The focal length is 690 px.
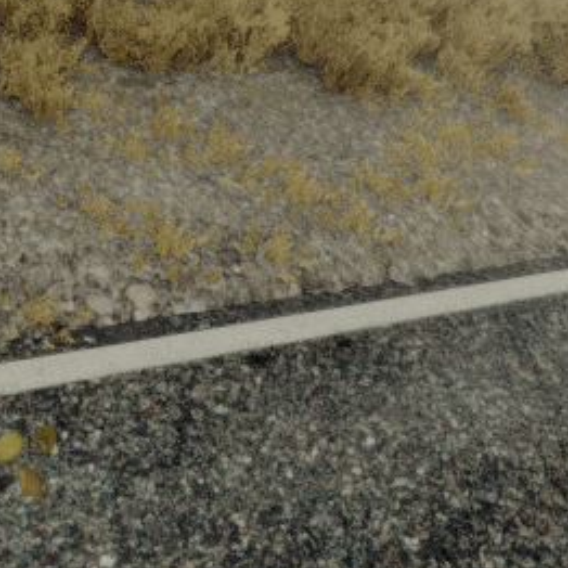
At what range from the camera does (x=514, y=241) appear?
18.7ft

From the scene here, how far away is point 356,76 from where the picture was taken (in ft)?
19.8

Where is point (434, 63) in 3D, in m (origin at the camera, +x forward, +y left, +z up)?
(6.87, -1.36, 2.11)

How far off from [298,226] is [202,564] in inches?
94.9

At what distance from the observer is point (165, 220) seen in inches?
172

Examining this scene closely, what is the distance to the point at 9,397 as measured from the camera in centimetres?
312

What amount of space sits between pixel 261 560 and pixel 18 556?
1.06 metres

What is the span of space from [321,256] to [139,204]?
1.26 meters

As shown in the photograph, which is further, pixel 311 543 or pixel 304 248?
pixel 304 248

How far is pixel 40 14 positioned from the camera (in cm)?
459

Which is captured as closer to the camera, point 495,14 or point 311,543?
point 311,543

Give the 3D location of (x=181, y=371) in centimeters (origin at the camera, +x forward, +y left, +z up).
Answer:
(362, 55, -45)

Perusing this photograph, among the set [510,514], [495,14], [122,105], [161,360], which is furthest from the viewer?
[495,14]

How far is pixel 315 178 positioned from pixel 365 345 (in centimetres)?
127

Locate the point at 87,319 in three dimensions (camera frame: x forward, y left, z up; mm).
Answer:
(3685, 1077, -194)

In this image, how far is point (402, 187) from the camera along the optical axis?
557 centimetres

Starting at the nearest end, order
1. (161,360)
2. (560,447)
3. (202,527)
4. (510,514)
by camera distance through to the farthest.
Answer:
1. (202,527)
2. (161,360)
3. (510,514)
4. (560,447)

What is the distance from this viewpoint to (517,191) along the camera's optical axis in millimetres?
6158

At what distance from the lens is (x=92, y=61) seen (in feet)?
16.2

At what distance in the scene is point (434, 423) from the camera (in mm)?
4119

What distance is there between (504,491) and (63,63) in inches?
149

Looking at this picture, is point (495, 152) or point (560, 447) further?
point (495, 152)

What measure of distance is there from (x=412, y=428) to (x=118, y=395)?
161 cm
